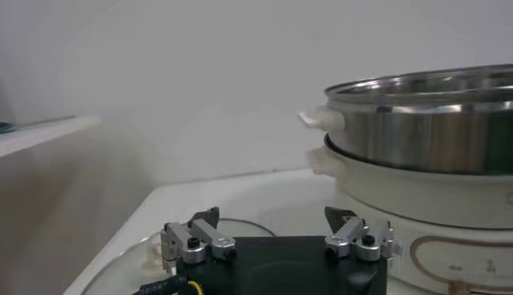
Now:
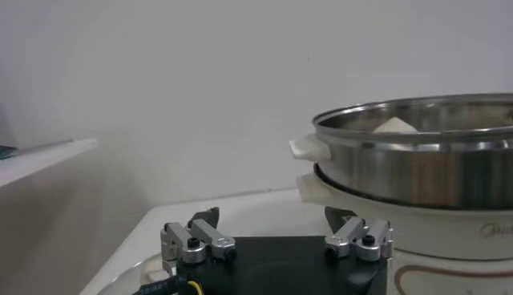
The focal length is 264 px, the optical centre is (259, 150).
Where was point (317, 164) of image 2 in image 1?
[327, 137]
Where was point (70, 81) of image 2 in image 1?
[69, 56]
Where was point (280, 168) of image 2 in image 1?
[285, 148]
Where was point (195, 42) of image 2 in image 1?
[199, 15]
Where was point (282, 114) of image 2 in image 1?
[288, 92]
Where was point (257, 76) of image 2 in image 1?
[263, 52]
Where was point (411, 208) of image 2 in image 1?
[430, 175]
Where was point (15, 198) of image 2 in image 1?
[17, 176]
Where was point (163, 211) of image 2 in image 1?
[167, 191]
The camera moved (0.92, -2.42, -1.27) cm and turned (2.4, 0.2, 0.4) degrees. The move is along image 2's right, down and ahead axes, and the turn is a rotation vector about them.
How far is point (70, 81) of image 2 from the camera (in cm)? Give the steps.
In image 1: (69, 56)
Lens distortion: small
Without the rotation = (69, 56) rotated by (-2.4, -0.2, -0.4) degrees = (70, 69)
Shift in y = 69 - 81 = -12 px
Pixels from centre = 69 - 150 = -81 px
Depth = (focal length * move down - pixels from centre * move ahead) / shift = (264 * (-2.42) - (-81) * (-1.27)) / (-12) = (-638.88 - 102.87) / (-12) = -741.75 / (-12) = 61.8 cm
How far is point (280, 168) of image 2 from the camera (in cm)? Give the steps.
In image 1: (285, 148)
Lens distortion: small
Without the rotation = (285, 148) rotated by (-2.4, -0.2, -0.4) degrees = (284, 159)
Shift in y = 159 - 168 = -9 px, too small to triangulate
Depth by eye ~ 70.3 cm
